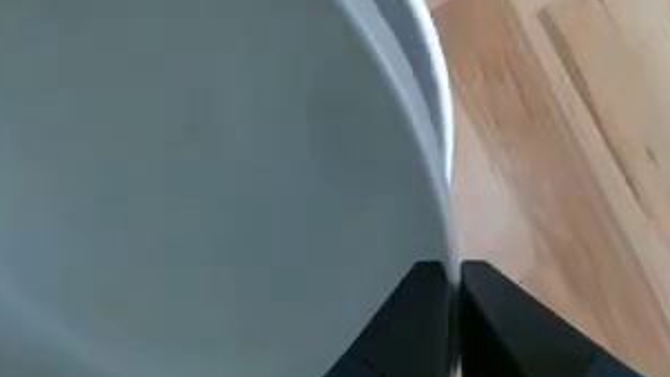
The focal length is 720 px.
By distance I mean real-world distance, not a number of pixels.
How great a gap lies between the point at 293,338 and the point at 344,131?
0.045 meters

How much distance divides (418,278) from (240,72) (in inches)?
2.09

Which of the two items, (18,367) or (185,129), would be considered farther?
(18,367)

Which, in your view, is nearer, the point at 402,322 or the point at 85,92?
the point at 402,322

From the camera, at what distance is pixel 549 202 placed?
0.299 metres

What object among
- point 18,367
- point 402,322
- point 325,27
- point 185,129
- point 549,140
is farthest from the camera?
point 549,140

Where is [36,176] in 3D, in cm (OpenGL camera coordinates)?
(-6.0, 0.3, -15.1)

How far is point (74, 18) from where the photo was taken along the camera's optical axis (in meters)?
0.136

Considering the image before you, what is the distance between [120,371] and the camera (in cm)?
15.9

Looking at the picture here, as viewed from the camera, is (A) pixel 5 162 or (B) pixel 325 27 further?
(A) pixel 5 162

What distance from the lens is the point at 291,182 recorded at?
13.3cm

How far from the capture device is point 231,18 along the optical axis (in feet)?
0.409

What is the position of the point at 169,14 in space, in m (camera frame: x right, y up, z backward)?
(-0.029, 0.031, -0.129)

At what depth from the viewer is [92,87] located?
141mm

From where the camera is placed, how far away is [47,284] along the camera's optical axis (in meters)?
0.158

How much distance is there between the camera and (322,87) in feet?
0.402

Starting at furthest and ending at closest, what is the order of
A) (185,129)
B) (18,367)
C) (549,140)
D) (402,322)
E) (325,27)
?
(549,140)
(18,367)
(185,129)
(325,27)
(402,322)

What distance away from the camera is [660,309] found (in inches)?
11.87

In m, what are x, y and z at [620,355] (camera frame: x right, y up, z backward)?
(0.126, -0.074, -0.310)

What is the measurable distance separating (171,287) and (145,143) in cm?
3.1

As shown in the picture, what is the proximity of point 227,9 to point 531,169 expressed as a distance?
0.201 metres
